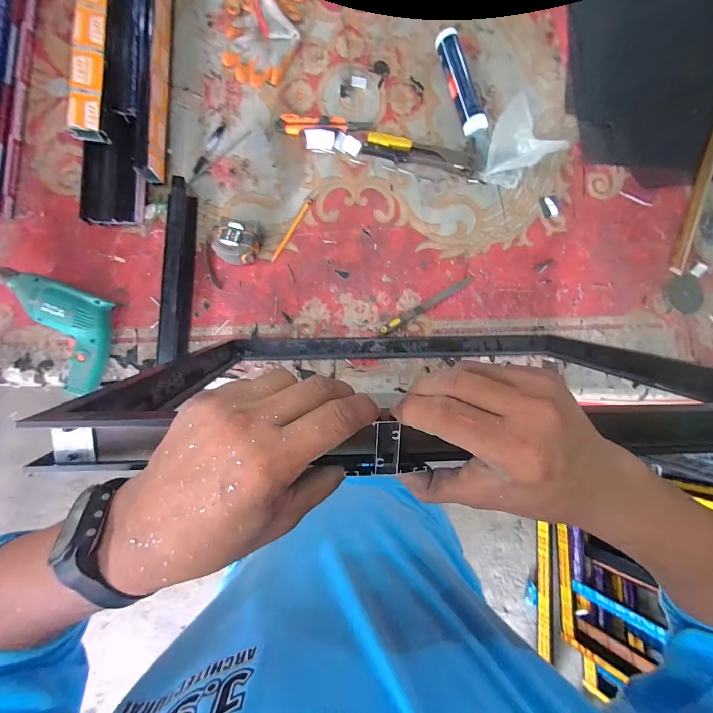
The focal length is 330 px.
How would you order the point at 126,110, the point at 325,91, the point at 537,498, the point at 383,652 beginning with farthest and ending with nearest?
the point at 325,91
the point at 126,110
the point at 383,652
the point at 537,498

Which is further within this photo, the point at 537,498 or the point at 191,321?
the point at 191,321

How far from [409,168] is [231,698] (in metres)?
0.805

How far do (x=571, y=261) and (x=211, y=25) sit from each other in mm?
917

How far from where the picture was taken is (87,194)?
0.600 metres

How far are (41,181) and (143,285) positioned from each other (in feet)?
0.906

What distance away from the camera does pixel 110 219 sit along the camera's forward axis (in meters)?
0.607

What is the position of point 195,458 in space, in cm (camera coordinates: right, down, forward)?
(-8.3, 5.3, 16.8)

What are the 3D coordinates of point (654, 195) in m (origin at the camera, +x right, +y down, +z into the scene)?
(0.675, -0.365, 0.737)

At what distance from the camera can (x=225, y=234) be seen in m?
0.599

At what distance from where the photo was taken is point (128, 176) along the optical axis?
0.601 meters

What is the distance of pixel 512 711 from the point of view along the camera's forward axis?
7.12 inches

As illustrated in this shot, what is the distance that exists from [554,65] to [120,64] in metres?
0.915

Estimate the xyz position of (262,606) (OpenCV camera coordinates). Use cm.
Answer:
(-7.6, 20.2, 26.3)

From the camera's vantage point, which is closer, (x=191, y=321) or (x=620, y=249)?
(x=191, y=321)

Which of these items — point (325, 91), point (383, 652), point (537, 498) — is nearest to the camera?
point (537, 498)

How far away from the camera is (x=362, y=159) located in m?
0.695

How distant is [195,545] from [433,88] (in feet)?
3.005

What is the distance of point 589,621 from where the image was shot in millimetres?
1278

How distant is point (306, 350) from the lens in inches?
24.46

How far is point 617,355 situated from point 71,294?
0.911 meters

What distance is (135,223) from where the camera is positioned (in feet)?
2.032

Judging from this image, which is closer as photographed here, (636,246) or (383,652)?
(383,652)
